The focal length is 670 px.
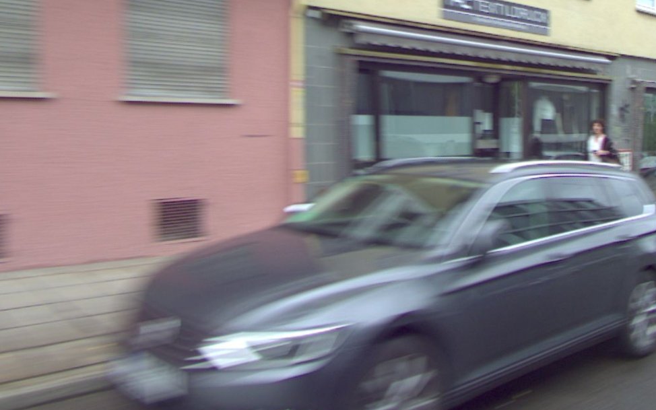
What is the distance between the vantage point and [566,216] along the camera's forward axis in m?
4.35

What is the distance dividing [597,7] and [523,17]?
262 centimetres

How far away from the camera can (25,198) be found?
22.3 ft

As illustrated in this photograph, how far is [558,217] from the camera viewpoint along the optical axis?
4332 millimetres

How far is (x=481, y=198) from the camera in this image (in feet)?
12.9

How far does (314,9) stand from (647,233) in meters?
5.27

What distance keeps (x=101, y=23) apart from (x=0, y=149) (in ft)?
5.26

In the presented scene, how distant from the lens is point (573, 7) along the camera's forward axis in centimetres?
1254

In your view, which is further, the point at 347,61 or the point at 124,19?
the point at 347,61

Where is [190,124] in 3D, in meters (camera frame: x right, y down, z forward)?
(-1.60, -0.91, 7.83)

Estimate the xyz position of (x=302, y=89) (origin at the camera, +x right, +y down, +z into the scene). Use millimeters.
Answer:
(-327, -1468, 8771)

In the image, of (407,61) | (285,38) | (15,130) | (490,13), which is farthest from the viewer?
(490,13)

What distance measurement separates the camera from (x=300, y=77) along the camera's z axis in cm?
858

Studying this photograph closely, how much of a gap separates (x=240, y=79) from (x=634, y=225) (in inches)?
196

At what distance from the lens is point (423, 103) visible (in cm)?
1767

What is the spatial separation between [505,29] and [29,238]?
8.11 m

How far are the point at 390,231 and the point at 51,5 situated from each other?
163 inches

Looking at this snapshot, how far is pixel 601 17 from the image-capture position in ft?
43.4

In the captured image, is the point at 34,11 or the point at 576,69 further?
the point at 576,69

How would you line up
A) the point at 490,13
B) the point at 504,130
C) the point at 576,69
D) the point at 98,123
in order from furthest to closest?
the point at 576,69 > the point at 504,130 > the point at 490,13 > the point at 98,123

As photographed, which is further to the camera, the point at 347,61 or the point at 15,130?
the point at 347,61

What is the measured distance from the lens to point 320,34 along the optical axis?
350 inches

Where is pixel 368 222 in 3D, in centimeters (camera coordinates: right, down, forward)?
(33, 13, 526)
